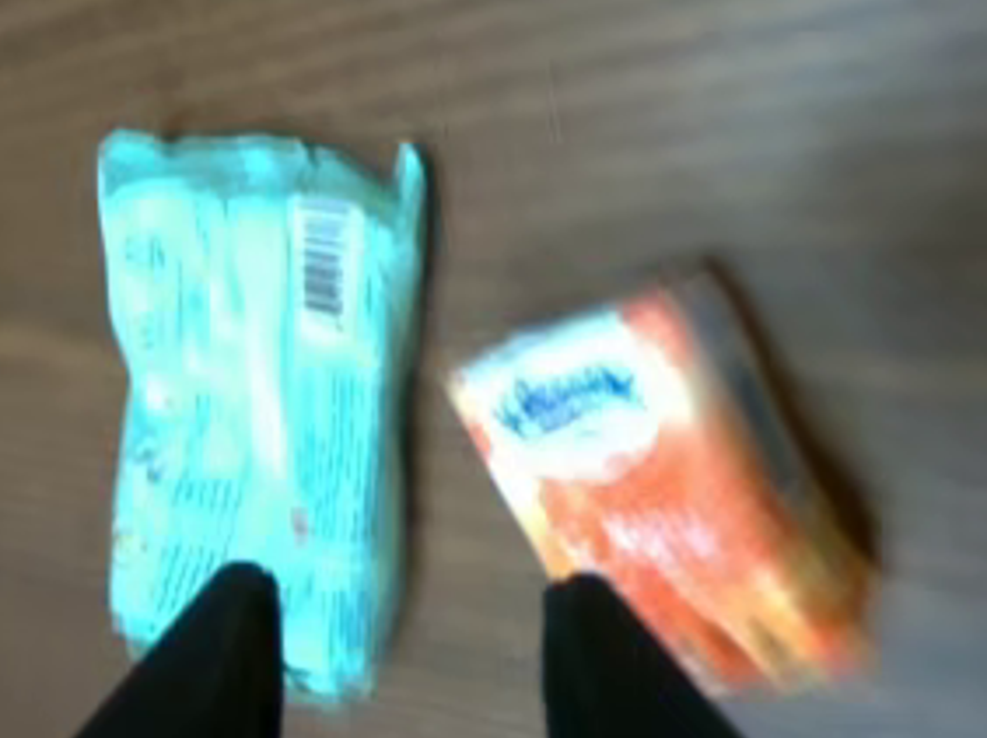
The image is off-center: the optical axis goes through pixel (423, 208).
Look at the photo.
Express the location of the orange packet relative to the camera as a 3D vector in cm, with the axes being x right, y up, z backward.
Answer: 3.5, -3.6, -20.7
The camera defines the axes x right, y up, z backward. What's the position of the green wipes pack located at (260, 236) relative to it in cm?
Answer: -3.5, -0.6, -24.8
